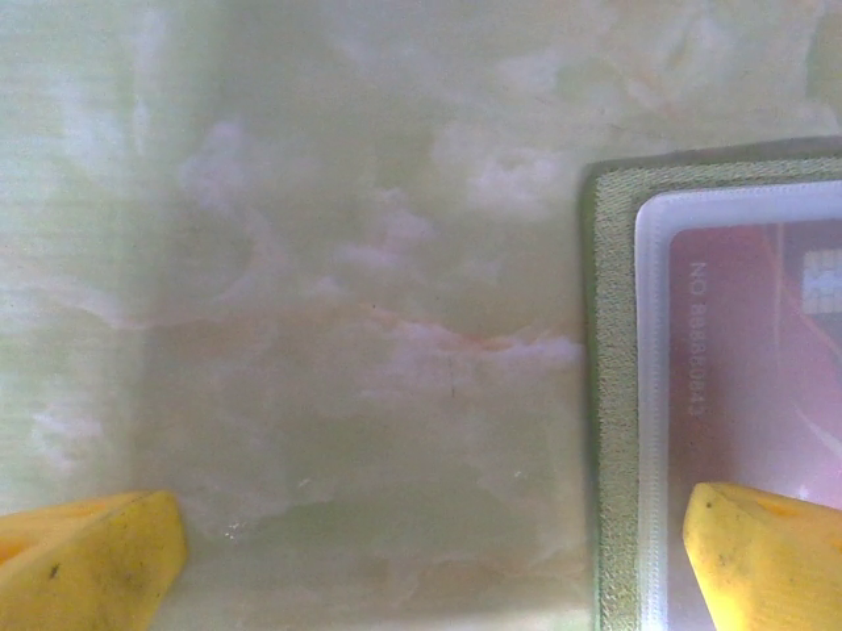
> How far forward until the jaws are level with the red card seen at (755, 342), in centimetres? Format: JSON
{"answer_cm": 1.4}
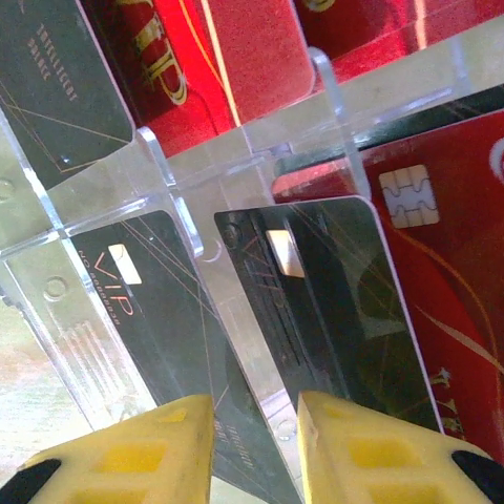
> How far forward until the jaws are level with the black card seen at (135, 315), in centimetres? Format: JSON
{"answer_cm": 2.3}
